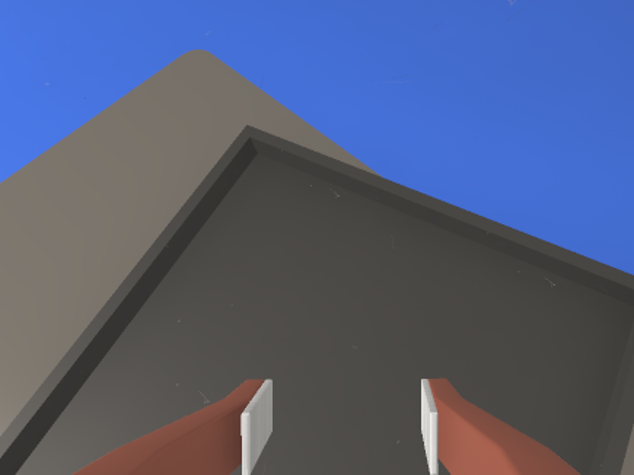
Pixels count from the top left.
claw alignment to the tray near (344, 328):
Left: 0.3 centimeters and up: 1.4 centimeters.
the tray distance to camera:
18.8 centimeters.
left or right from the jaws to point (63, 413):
Left.
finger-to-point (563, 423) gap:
7.3 centimeters.
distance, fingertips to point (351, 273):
6.0 centimeters.
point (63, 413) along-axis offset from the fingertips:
3.2 centimeters.
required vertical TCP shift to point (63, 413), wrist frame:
Down: 1.5 centimeters.
